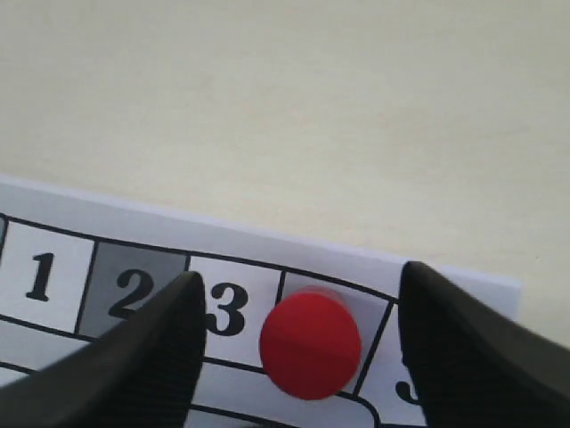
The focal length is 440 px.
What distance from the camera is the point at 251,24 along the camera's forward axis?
0.722 feet

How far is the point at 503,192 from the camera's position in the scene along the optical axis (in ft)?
0.649

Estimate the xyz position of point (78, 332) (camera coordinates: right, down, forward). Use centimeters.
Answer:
(-9.7, 6.4, 21.0)

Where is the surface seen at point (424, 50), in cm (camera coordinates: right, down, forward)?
(6.6, -6.9, 21.0)

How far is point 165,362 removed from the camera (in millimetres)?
89

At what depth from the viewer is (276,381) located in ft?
0.472

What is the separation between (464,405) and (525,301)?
0.429ft

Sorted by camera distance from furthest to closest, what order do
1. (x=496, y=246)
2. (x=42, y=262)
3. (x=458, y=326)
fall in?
1. (x=42, y=262)
2. (x=496, y=246)
3. (x=458, y=326)

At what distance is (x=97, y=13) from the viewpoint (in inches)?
9.01

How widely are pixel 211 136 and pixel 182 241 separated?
5.2 cm

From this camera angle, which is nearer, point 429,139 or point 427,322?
point 427,322

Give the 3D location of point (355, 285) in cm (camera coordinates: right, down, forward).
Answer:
(3.2, 4.0, 19.8)

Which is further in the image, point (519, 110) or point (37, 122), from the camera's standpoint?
point (37, 122)

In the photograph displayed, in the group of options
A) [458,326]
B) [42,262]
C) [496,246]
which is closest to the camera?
[458,326]

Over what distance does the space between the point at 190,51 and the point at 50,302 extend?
5.52 inches

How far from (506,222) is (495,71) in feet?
0.229

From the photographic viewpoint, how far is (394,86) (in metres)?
0.209

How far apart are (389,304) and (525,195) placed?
77mm

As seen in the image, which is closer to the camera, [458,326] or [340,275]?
[458,326]

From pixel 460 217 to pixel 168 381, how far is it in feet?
0.497

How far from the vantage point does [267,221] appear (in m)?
0.207

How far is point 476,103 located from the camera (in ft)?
0.669

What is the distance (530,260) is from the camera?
0.193 metres
